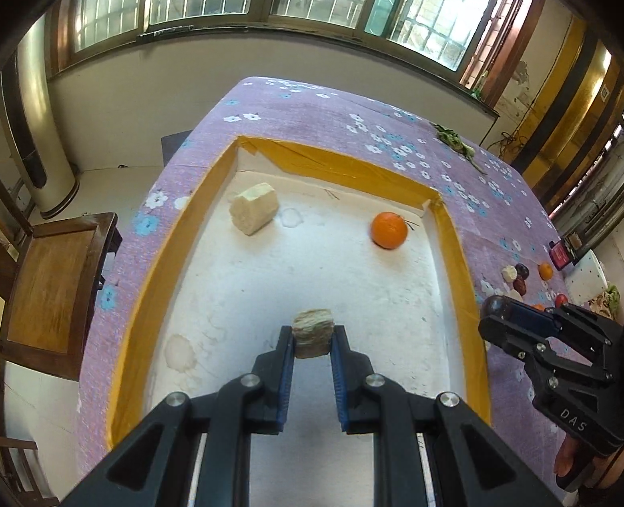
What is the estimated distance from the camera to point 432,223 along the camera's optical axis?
252mm

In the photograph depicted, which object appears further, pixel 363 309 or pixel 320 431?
pixel 363 309

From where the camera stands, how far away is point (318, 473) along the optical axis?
0.352ft

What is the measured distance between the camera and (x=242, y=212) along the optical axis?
0.612ft

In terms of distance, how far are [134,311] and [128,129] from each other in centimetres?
154.8

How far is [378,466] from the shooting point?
1.64 inches

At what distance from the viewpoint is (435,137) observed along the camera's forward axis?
0.482m

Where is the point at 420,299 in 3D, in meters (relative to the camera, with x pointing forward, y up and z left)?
(0.205, -0.040, -0.098)

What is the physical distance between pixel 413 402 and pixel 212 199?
0.200m

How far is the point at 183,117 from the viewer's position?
104.6 centimetres

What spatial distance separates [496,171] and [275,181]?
617mm

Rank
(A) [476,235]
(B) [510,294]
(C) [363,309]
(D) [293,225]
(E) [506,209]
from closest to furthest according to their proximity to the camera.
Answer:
(C) [363,309] < (D) [293,225] < (B) [510,294] < (A) [476,235] < (E) [506,209]

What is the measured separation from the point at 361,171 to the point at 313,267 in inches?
4.74

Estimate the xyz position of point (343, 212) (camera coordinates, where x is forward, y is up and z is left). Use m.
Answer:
(0.242, 0.041, -0.031)

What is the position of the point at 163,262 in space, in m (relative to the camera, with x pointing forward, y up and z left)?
(0.130, -0.004, 0.090)

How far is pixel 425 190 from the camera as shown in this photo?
0.248 m

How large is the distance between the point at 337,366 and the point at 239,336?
86mm

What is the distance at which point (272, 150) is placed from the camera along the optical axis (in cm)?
23.0

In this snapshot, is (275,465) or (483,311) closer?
(275,465)

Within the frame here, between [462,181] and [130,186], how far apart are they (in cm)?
160.3

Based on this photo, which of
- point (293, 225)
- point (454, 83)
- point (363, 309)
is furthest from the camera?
point (454, 83)

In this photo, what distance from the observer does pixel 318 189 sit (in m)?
0.254
